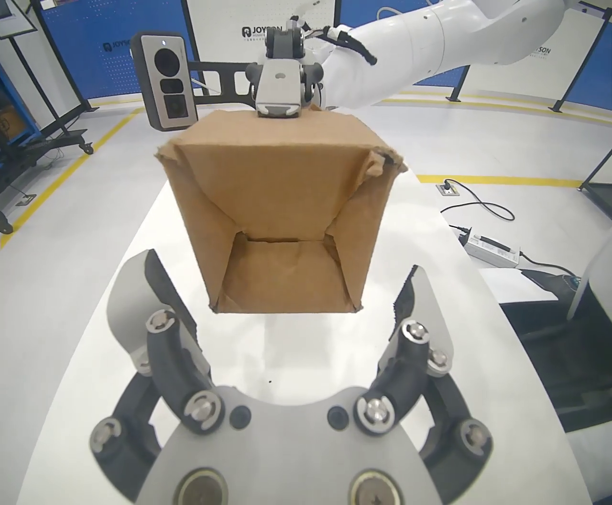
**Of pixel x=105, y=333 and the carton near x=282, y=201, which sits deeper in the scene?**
pixel x=105, y=333

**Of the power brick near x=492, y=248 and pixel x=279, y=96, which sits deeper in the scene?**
the power brick near x=492, y=248

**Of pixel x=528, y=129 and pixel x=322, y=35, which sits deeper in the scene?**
pixel x=528, y=129

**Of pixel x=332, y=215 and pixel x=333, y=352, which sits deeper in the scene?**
pixel x=333, y=352

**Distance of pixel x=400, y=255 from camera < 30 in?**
yes

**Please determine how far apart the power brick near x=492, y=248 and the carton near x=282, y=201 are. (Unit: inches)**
55.5 in

